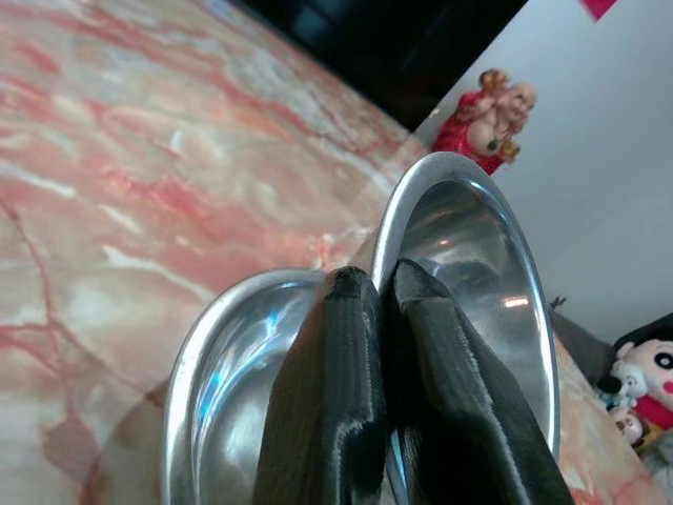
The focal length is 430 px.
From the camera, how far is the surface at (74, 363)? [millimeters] 154 millimeters
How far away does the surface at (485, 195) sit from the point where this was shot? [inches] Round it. 6 inches
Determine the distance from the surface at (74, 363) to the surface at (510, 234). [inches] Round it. 7 inches
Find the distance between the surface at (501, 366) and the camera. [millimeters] 65 millimeters
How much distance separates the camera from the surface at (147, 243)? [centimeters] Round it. 22 centimeters
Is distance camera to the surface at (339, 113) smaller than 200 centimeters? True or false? true
